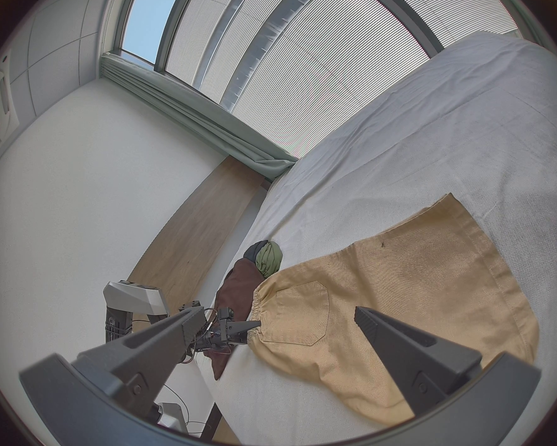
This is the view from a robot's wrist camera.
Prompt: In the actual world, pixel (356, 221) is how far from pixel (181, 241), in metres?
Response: 0.969 m or so.

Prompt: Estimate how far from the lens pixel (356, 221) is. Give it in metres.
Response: The depth is 0.341 m.

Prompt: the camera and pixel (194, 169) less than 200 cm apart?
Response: Yep.

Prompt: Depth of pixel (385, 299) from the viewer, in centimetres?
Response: 18.3 cm or so.

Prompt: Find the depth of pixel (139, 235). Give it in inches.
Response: Roughly 31.5 in.

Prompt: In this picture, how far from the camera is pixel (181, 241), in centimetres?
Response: Somewhere near 91.3 cm.

